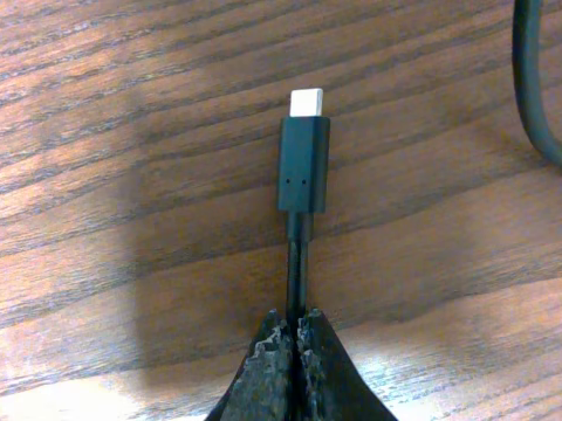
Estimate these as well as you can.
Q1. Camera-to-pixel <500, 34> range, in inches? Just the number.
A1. 3.6

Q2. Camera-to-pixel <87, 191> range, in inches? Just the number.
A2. 3.7

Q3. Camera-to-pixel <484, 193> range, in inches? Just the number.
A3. 3.7

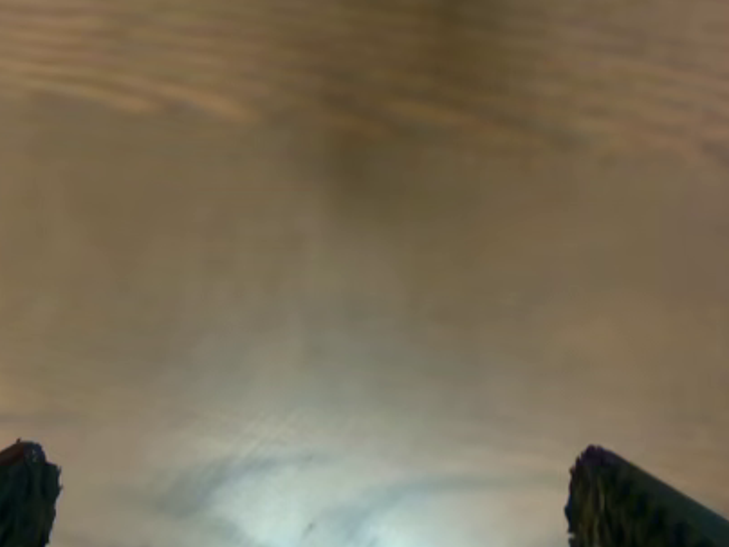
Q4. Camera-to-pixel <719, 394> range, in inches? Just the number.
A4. 12.8

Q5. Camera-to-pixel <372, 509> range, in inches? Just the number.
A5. 12.5

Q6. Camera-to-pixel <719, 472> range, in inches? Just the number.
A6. 12.7

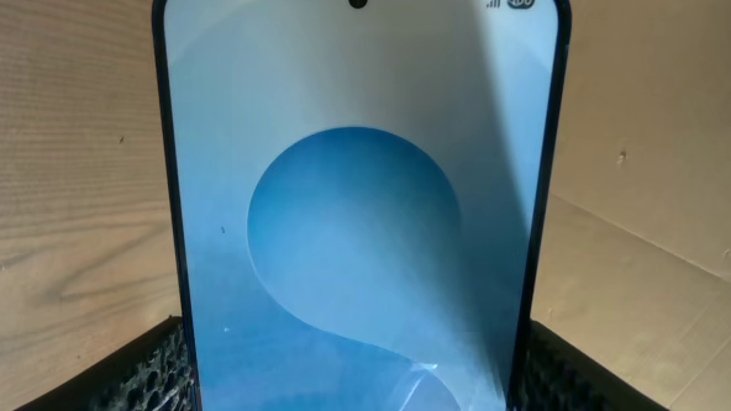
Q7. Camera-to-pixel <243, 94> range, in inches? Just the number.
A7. 2.9

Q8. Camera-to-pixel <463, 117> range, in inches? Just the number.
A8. 2.9

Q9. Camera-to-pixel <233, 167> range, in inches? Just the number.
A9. 3.0

